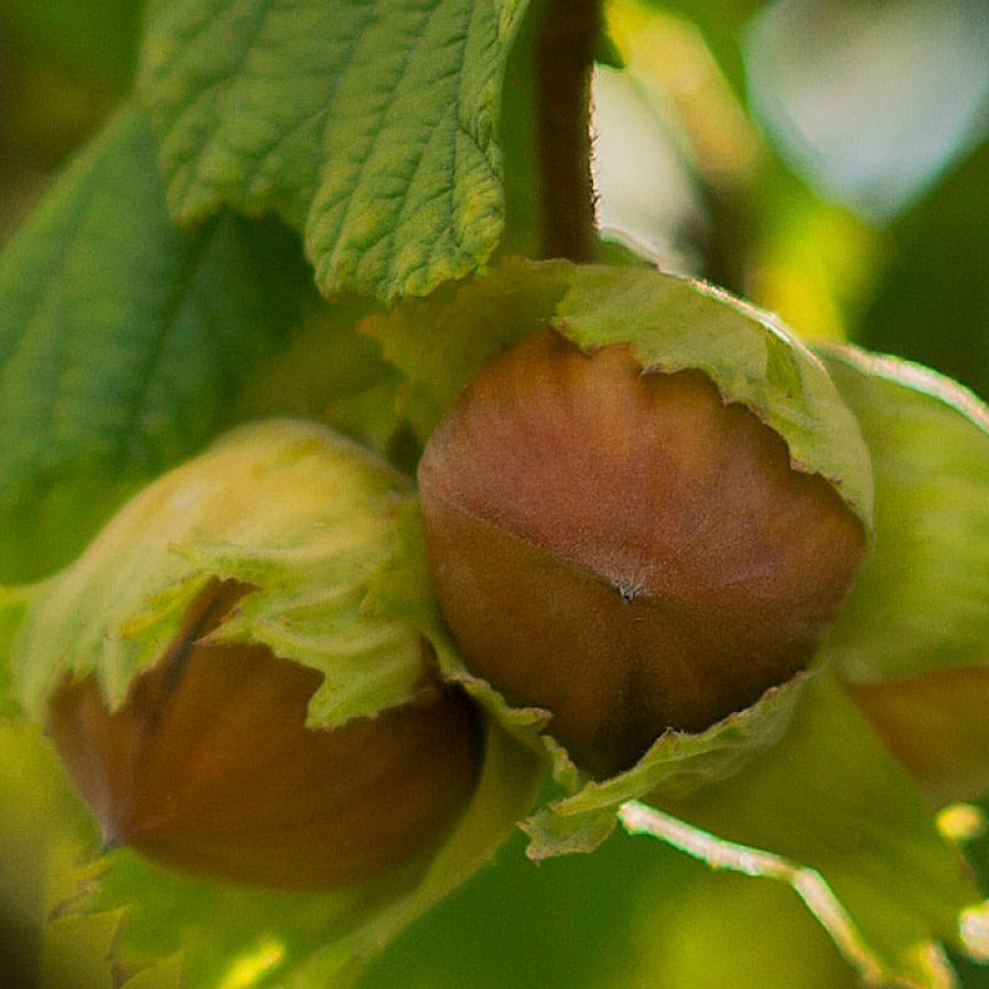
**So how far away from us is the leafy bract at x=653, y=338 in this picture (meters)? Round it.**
0.11

